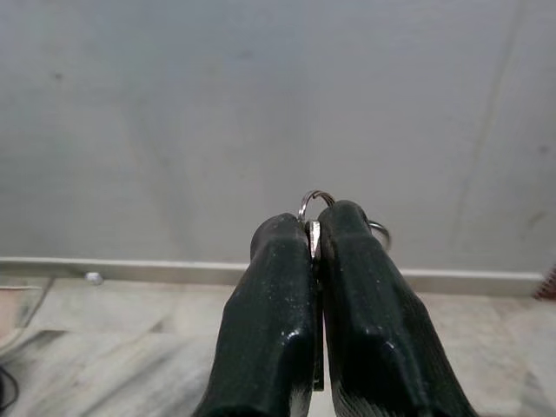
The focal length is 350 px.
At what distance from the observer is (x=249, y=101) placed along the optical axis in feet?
2.46

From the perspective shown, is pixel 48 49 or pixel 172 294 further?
pixel 172 294

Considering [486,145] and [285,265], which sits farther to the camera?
[486,145]

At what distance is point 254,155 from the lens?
0.80m

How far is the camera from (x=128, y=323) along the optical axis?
3.096ft

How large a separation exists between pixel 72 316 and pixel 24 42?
27.54 inches

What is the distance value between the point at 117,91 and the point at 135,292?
572 millimetres

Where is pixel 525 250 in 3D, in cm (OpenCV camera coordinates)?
(61.6, 12.3, 87.3)

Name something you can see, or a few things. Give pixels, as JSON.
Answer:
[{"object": "keys", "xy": [314, 207]}]

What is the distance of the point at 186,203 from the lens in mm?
880

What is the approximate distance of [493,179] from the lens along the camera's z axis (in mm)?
785

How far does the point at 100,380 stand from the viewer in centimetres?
83.6

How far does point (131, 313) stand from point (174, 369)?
21.9 cm

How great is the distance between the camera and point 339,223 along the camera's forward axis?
3.20 inches

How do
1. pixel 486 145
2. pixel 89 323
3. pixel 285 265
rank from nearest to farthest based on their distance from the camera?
pixel 285 265
pixel 486 145
pixel 89 323

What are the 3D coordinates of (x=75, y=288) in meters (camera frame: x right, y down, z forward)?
(-0.611, 0.262, 1.044)

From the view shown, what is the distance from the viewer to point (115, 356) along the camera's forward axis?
0.88 metres

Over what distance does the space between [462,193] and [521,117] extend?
0.19 meters
